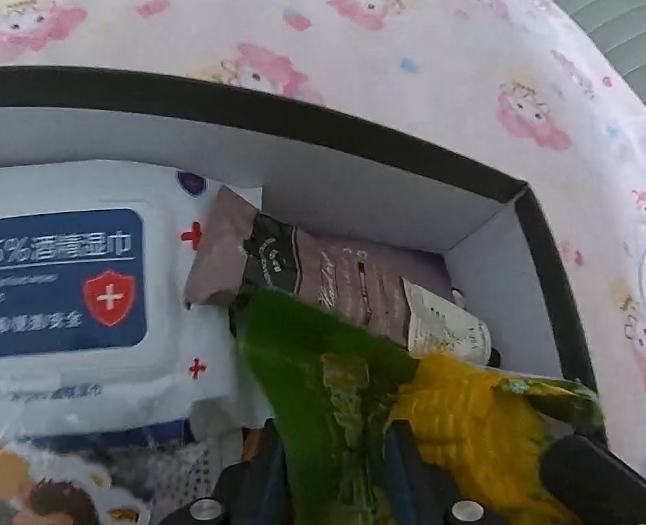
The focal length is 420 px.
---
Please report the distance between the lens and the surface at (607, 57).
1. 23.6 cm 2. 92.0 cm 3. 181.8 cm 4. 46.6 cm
4. 46.6 cm
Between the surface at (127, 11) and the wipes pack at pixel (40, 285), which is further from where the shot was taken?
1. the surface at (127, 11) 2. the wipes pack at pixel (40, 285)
1. the surface at (127, 11)
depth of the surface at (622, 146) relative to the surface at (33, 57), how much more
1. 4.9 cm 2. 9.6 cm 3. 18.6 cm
3. 18.6 cm
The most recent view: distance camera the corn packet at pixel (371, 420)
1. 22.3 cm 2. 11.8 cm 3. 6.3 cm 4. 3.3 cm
2. 11.8 cm
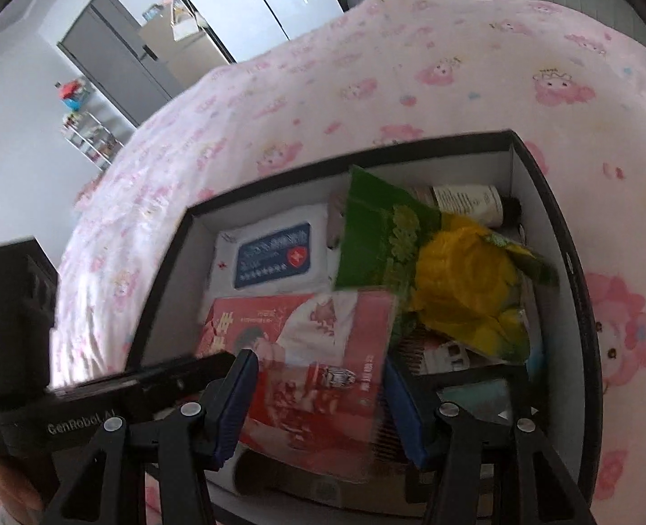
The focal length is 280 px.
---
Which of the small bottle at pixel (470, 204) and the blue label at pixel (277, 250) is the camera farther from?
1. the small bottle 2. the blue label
2. the blue label
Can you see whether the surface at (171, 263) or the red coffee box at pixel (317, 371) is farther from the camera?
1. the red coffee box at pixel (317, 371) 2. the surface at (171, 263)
2. the surface at (171, 263)
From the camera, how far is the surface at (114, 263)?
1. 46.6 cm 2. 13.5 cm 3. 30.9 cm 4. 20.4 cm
1. 46.6 cm
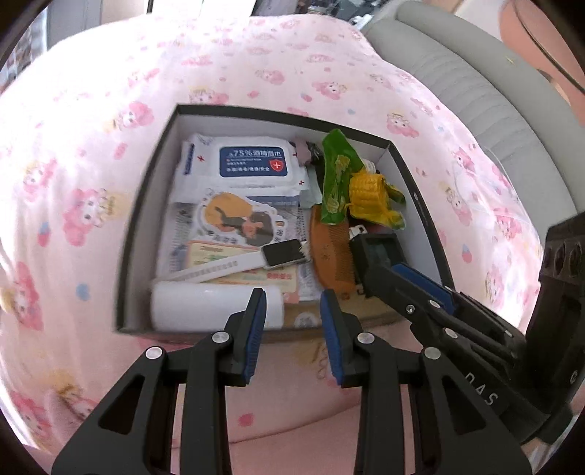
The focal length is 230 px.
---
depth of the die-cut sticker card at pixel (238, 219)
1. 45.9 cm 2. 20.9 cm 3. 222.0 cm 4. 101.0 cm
2. 20.9 cm
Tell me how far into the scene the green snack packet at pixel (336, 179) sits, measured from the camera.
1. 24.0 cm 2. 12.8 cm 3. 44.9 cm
1. 24.0 cm
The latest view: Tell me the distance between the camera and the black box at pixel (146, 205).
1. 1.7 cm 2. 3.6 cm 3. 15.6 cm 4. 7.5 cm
3. 15.6 cm
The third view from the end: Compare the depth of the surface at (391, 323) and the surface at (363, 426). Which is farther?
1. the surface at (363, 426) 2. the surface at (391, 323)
2. the surface at (391, 323)
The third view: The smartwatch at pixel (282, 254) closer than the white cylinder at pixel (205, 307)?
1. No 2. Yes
1. No
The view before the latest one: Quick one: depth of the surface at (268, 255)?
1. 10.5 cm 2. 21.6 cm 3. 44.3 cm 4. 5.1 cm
2. 21.6 cm
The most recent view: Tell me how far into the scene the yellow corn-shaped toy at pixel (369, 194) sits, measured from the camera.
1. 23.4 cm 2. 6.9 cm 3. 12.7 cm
1. 23.4 cm
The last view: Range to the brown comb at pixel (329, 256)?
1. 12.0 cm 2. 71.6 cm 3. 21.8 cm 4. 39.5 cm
3. 21.8 cm
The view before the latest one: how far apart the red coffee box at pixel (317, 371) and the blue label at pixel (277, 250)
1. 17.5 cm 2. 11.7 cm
2. 11.7 cm
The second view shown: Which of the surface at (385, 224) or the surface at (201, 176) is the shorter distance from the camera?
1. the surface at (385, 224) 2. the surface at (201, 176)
1. the surface at (385, 224)
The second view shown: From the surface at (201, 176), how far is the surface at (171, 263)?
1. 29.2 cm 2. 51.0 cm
1. 29.2 cm
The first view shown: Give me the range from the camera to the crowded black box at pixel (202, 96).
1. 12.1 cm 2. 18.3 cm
1. 12.1 cm
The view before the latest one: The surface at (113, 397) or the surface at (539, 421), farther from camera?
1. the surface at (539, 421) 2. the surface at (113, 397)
1. the surface at (539, 421)
